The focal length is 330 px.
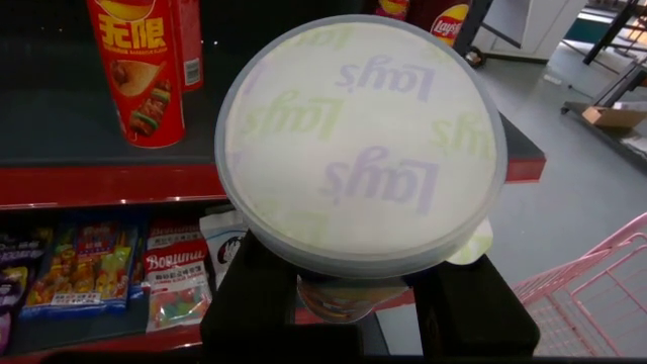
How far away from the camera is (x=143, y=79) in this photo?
0.313 m

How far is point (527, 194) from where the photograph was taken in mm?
2113

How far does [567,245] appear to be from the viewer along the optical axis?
1896 millimetres

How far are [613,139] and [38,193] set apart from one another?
141.55 inches

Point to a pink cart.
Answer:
(596, 293)

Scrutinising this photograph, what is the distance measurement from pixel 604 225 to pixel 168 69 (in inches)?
101.57

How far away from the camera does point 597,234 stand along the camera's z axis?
6.534 feet

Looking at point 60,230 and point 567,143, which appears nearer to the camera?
point 60,230

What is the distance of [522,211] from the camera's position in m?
2.002

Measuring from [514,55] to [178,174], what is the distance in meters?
4.172

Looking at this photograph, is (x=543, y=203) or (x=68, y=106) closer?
(x=68, y=106)

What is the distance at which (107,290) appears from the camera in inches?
25.15

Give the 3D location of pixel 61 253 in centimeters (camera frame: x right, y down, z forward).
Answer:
(-52.0, 13.6, 66.5)

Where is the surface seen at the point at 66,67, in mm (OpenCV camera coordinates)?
(-358, -165, 466)

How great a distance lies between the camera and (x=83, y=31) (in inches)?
20.21

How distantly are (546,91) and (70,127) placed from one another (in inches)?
145.59

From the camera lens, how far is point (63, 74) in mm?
451

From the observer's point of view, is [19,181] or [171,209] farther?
[171,209]
